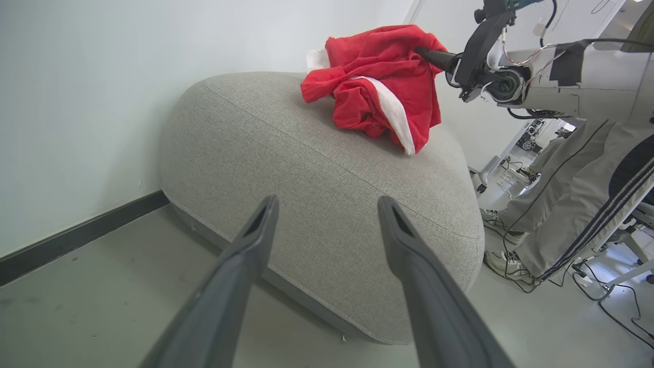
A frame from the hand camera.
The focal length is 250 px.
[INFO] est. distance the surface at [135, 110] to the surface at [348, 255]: 0.434 meters
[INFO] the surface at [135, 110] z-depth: 0.409 meters
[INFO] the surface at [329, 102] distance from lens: 0.447 meters
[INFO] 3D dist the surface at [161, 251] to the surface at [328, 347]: 0.404 meters
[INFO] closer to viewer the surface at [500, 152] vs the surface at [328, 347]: the surface at [328, 347]
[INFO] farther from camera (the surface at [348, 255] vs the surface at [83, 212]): the surface at [83, 212]
